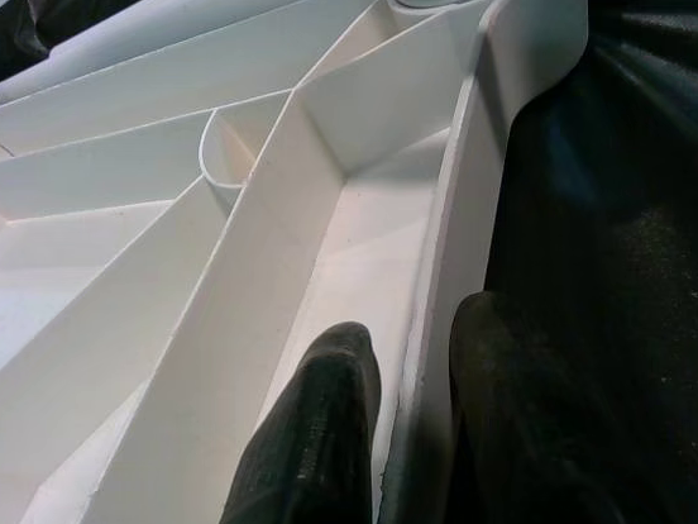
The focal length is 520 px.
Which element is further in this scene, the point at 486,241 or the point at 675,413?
the point at 486,241

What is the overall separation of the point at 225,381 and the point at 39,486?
82mm

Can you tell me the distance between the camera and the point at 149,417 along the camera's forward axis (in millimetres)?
107

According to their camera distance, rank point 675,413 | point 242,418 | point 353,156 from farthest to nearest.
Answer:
point 353,156, point 242,418, point 675,413

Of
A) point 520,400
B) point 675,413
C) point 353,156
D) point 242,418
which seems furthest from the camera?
point 353,156

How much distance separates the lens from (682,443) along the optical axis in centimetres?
8.9

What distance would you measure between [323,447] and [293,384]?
14 millimetres

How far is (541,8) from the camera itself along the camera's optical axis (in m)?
0.161

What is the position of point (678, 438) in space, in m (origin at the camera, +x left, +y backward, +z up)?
(-0.060, -0.089, -0.032)

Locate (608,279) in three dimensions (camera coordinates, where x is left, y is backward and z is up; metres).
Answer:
(-0.062, -0.121, -0.004)

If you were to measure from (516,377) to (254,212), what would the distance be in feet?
0.328

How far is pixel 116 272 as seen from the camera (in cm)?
16.8

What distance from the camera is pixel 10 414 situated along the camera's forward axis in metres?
0.147

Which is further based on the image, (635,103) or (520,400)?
(635,103)

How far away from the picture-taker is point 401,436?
83mm

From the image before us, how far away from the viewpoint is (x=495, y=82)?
0.509ft

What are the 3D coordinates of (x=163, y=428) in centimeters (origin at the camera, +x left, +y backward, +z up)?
(4.0, -10.9, -3.6)

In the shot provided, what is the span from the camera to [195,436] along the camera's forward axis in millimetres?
115

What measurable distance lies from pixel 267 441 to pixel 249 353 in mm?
71

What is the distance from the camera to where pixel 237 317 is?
135 millimetres

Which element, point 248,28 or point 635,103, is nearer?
point 635,103

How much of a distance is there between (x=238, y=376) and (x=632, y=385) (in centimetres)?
9.1

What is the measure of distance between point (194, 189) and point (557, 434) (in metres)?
0.161
